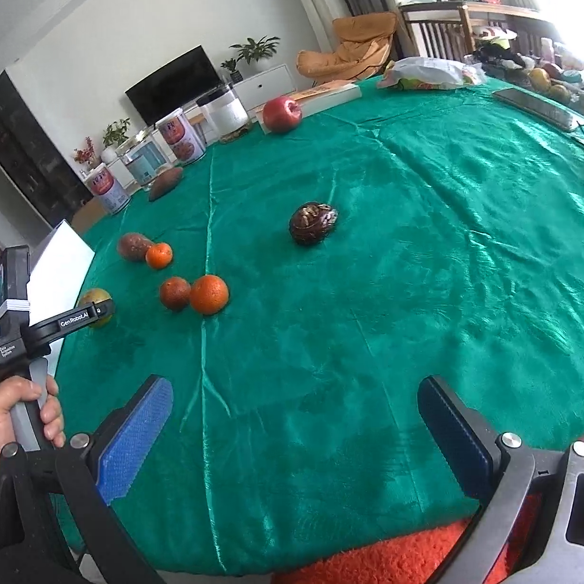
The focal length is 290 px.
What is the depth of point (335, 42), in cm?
191.8
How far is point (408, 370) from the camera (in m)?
0.16
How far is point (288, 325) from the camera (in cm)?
21.1
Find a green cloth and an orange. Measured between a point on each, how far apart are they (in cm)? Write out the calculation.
Green cloth: at (474, 261), depth ≈ 18.1 cm
Orange: at (208, 297), depth ≈ 23.5 cm
Difference in the image plane ≈ 20.3 cm
Depth difference = 23.5 − 18.1 = 5.4 cm
Straight-line distance = √(difference in the image plane² + depth difference²) = √(20.3² + 5.4²) = 21.0 cm
